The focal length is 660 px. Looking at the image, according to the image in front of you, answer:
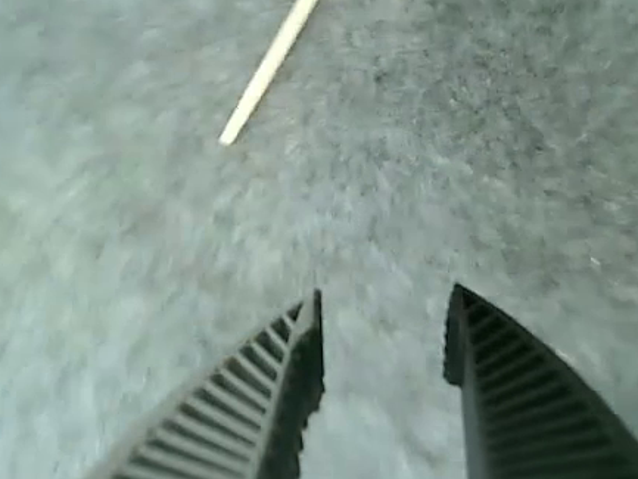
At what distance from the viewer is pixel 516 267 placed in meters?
0.200

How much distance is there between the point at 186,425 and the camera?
95 millimetres

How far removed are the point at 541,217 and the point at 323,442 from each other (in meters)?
0.101

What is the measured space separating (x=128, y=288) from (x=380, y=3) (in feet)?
0.436

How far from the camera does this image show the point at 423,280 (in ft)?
0.688

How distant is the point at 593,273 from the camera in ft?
0.632

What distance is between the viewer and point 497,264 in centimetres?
20.2

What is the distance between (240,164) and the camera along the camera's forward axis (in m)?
0.232

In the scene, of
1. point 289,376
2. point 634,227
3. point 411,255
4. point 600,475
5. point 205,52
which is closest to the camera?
point 600,475

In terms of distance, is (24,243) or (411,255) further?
(24,243)

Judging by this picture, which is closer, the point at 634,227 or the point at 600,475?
the point at 600,475

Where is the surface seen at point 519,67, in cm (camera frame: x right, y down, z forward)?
(6.2, -5.4, 20.0)

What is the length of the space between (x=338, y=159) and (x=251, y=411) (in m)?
0.135

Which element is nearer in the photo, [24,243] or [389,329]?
[389,329]

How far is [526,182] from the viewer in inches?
7.84

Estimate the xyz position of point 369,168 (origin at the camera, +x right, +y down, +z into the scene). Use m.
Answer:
(0.016, -0.023, 0.217)

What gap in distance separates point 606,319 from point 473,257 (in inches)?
1.68

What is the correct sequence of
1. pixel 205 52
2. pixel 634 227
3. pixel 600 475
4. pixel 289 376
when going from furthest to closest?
pixel 205 52 → pixel 634 227 → pixel 289 376 → pixel 600 475

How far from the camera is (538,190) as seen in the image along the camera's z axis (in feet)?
0.650

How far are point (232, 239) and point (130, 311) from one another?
0.153ft

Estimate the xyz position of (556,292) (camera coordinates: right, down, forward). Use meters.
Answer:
(0.071, 0.016, 0.196)

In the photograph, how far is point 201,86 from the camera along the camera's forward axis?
23.8 centimetres

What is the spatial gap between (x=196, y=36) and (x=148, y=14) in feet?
0.072
